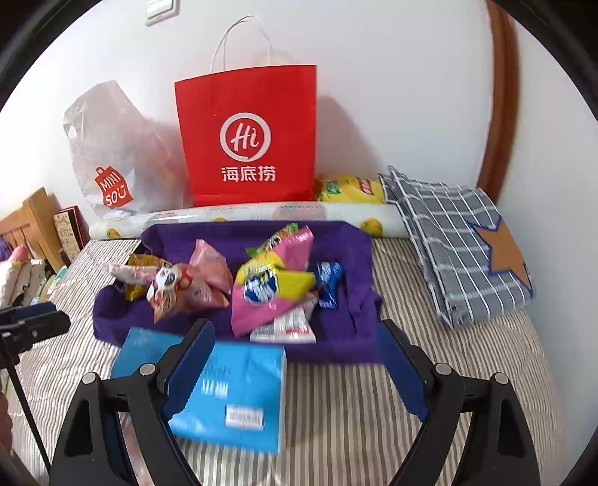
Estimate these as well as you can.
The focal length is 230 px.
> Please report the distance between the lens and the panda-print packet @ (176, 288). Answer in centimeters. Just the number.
21.8
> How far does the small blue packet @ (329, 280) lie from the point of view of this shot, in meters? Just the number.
0.270
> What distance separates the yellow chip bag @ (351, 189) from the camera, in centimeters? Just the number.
41.5
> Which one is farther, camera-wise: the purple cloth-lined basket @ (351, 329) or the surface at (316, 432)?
purple cloth-lined basket @ (351, 329)
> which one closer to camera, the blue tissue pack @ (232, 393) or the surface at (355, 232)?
blue tissue pack @ (232, 393)
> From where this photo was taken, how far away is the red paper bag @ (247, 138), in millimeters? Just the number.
321
